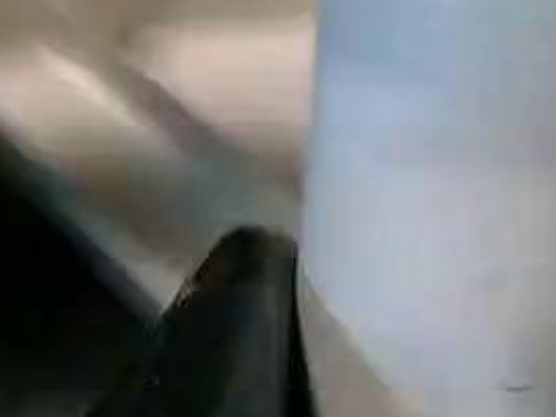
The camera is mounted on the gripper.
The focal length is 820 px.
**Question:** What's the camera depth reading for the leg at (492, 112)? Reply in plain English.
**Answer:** Maybe 7.2 centimetres.

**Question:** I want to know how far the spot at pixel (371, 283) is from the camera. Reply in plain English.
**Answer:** It's about 8.2 centimetres away.

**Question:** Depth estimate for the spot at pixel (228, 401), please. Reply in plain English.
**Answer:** Its depth is about 7.1 centimetres.

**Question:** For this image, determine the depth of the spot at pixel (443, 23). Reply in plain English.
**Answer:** It's 7.2 centimetres away.

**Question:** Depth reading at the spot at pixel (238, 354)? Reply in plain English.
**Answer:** It's roughly 7.7 centimetres from the lens.

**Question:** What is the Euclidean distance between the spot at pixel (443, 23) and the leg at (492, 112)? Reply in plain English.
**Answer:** That's roughly 0.9 centimetres.

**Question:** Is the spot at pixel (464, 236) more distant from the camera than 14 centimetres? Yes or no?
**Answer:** No.

